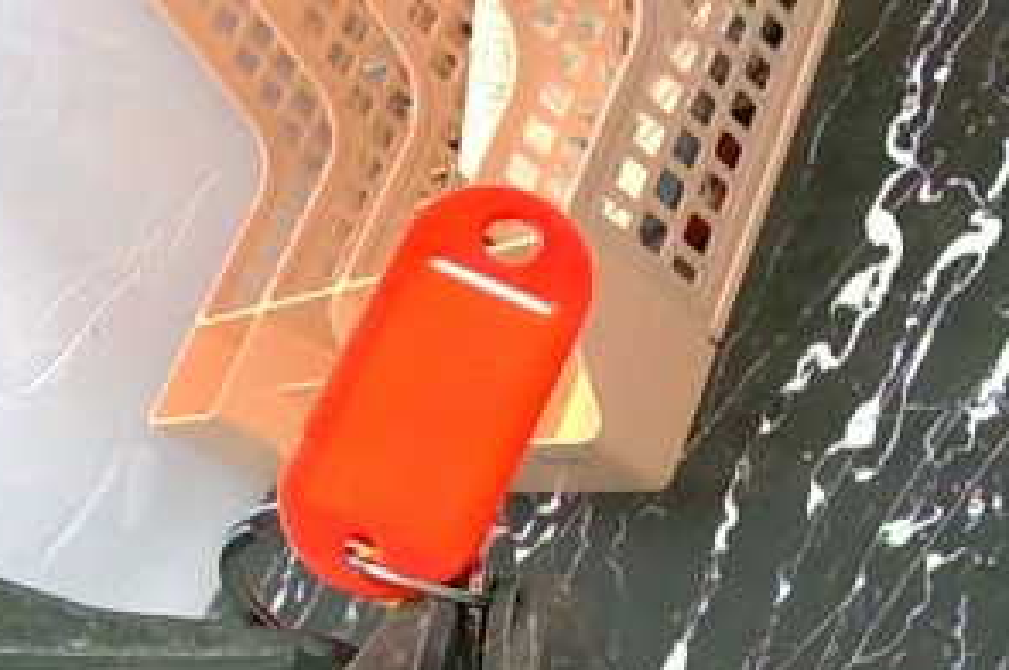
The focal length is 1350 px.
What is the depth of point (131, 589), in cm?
77.9
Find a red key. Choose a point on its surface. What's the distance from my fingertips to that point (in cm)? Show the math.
Where the fingertips would meet: at (479, 602), depth: about 14.9 cm
Red key: at (395, 487), depth: about 13.9 cm
Forward = object depth - fingertip depth = 13.9 - 14.9 = -1.0 cm
Right of the fingertips: about -0.8 cm
Down from the fingertips: about -1.3 cm
Distance = sqrt(forward^2 + right^2 + down^2) = sqrt((-1.0)^2 + (-0.8)^2 + (-1.3)^2) = 1.8 cm
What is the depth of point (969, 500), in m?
0.41
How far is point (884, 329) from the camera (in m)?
0.48
